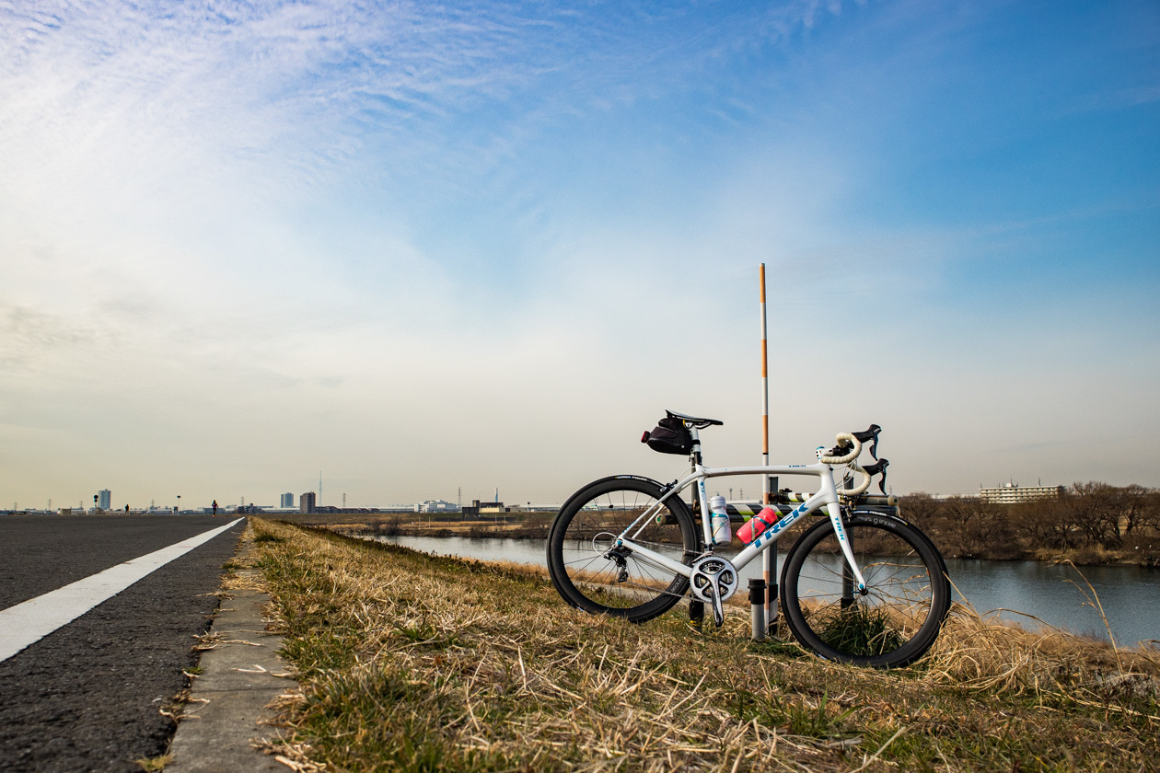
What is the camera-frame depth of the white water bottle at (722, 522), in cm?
439.8
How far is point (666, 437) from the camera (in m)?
4.508
